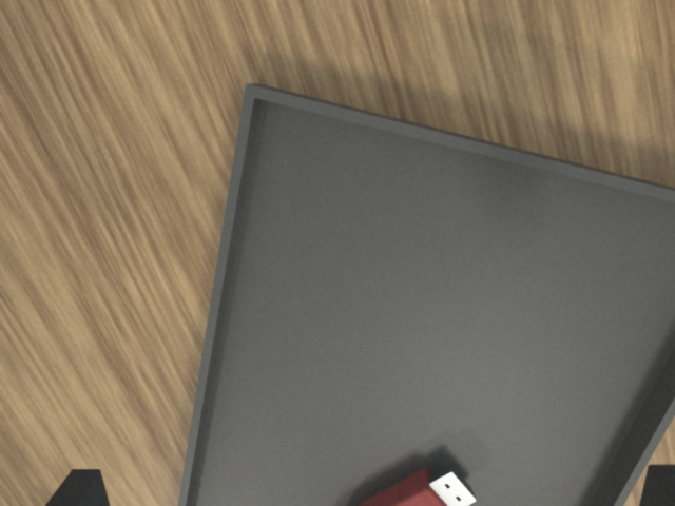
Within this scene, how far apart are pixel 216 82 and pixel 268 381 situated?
0.092 m

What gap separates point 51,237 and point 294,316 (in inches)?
3.13

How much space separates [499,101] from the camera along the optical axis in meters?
0.131

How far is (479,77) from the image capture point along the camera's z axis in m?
0.130

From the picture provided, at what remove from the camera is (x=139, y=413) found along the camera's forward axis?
17.5cm

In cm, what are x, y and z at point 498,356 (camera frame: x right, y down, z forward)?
(4.9, 3.2, 15.3)

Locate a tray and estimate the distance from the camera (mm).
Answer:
(428,317), 150 mm

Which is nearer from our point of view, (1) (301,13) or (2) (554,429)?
(1) (301,13)

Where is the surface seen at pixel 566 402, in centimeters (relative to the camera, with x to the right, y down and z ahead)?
(7.2, 4.7, 15.6)

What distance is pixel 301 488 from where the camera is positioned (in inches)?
6.93

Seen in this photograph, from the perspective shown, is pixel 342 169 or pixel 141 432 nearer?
pixel 342 169

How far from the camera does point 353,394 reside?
161 millimetres

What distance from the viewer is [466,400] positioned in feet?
0.520

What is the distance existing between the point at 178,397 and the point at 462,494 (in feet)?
0.327

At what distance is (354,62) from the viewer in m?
0.131

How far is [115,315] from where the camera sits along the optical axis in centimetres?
16.2

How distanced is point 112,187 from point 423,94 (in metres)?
0.093
